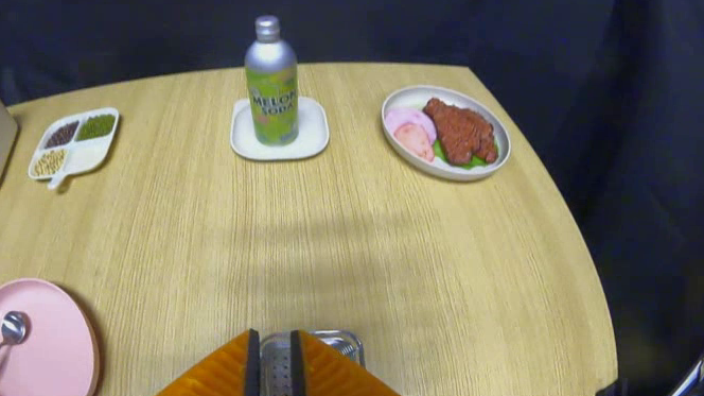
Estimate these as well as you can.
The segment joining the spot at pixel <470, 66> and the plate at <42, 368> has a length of 931 millimeters.
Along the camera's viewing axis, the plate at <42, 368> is 213 millimeters out.
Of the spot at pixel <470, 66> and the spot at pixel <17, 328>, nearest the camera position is the spot at pixel <17, 328>.
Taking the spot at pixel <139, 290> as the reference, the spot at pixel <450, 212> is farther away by 102 millimeters.
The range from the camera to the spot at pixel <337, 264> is 353 millimeters.
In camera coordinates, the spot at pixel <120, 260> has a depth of 322 millimeters.
